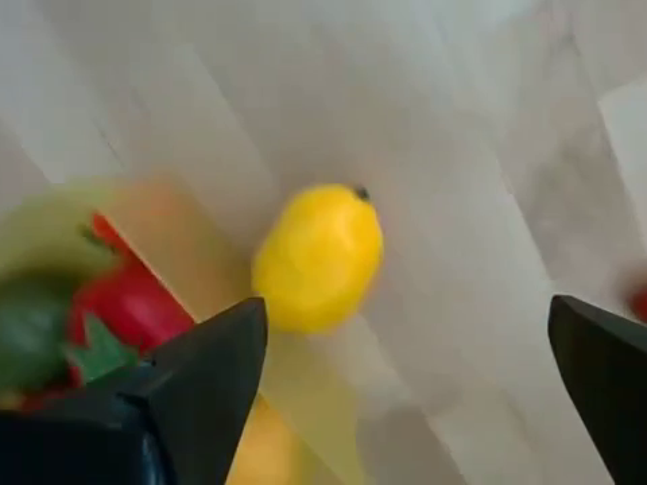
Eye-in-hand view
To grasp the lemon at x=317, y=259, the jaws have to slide left.
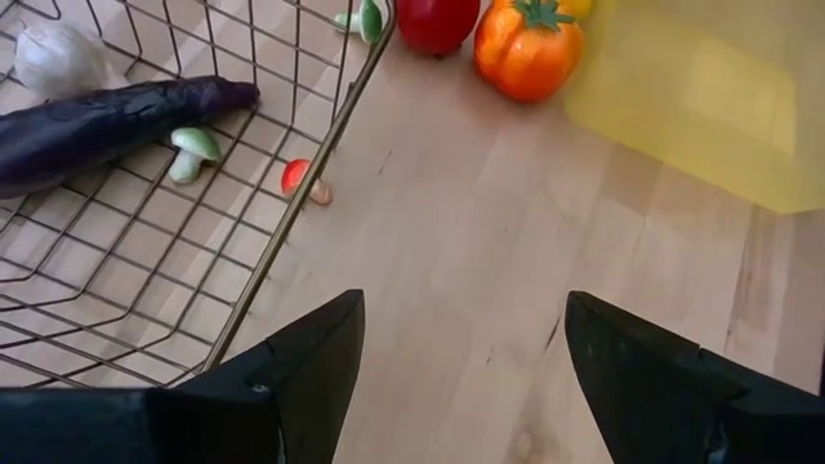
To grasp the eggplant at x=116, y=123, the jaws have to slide left.
